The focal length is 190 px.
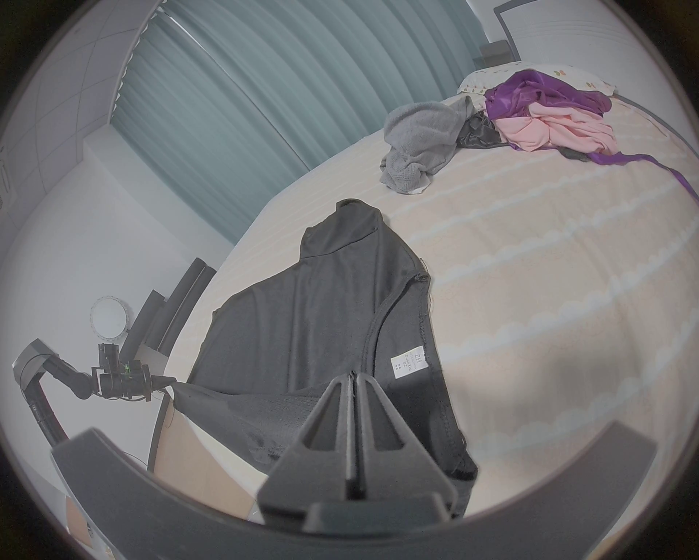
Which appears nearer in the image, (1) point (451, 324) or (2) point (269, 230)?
(1) point (451, 324)

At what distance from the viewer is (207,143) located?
4.218ft

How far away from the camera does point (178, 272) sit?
1791 millimetres

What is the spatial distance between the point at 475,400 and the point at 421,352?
59mm

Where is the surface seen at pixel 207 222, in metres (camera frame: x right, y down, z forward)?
(-1.916, -0.769, 2.130)

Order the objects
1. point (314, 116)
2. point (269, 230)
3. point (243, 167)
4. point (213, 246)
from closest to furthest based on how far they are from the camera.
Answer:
1. point (269, 230)
2. point (314, 116)
3. point (243, 167)
4. point (213, 246)

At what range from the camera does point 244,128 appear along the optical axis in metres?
1.21

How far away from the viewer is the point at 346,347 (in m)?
0.20

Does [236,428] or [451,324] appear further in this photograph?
[236,428]

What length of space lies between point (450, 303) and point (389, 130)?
14.54 inches

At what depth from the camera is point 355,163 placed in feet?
2.14

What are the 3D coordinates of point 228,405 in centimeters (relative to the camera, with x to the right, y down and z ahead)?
(-18.1, 18.8, 22.1)

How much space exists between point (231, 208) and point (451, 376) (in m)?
2.48

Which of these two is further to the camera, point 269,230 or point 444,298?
point 269,230

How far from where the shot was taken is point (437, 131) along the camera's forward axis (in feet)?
0.94

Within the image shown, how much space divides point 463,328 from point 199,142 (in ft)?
7.72

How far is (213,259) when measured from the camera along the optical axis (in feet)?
7.13

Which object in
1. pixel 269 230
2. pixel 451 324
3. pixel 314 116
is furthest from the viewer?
pixel 314 116

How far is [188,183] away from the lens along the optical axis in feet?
5.37

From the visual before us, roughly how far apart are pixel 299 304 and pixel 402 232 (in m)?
0.19

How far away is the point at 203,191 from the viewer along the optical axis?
1.73 m

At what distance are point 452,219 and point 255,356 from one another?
357 millimetres

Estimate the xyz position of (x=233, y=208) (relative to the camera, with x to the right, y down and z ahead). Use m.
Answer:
(-1.343, -0.827, 1.913)
